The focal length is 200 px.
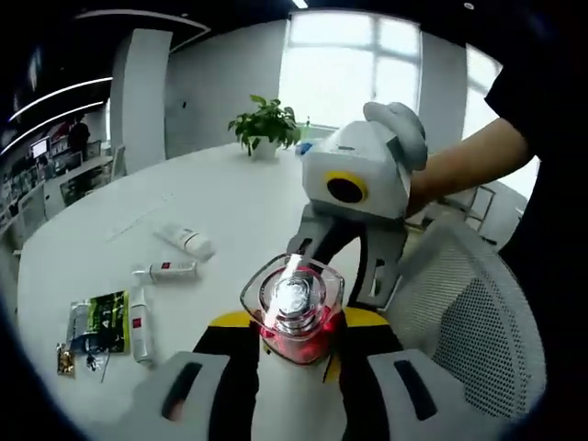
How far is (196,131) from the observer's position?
2783mm

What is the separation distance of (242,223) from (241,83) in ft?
9.121

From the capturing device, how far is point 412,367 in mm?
45

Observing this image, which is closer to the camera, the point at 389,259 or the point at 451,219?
the point at 389,259

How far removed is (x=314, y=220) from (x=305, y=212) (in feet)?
0.037

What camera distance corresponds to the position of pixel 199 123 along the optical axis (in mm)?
2692

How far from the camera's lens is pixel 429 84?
152.7cm

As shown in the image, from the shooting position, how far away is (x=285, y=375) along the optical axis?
17.2cm

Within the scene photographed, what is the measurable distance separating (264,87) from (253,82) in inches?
8.26

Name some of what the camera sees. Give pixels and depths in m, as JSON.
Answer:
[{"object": "white table", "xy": [220, 197], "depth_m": 0.553}]

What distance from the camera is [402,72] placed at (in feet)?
5.303

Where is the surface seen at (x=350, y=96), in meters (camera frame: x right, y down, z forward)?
(0.646, -1.552, 2.009)

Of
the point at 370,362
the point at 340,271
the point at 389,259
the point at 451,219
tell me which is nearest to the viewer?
the point at 370,362

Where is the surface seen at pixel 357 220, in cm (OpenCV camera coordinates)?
(4.6, 0.0, 14.7)

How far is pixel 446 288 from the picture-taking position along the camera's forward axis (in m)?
0.186

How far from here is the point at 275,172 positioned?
0.820m

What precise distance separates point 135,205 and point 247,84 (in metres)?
2.589

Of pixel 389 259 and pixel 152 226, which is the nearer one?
pixel 389 259
